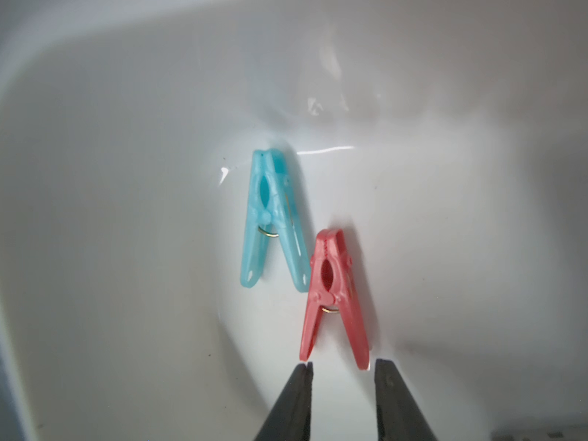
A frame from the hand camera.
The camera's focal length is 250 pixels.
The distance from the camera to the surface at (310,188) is 4.1 in.
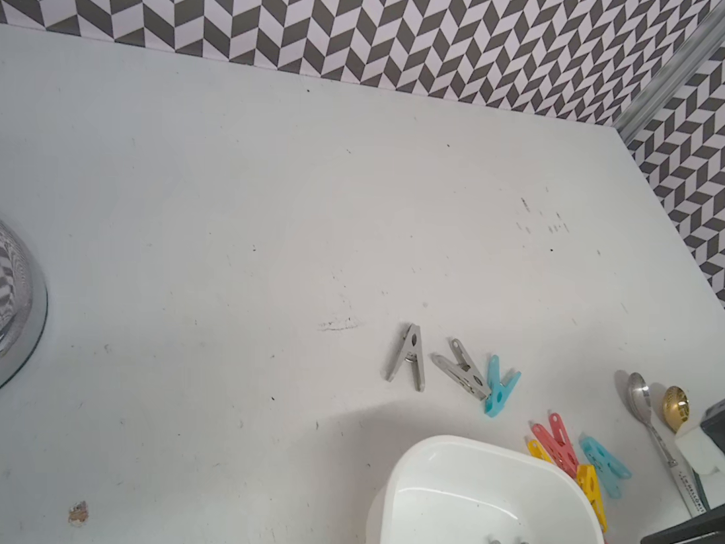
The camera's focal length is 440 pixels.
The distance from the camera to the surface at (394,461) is 12.8 in.
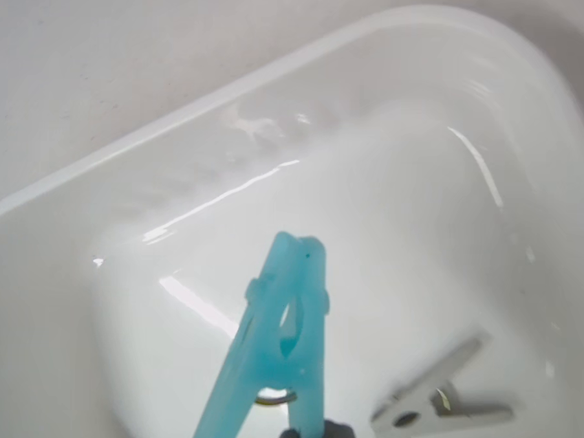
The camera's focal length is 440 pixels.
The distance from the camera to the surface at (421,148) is 7.6 in.
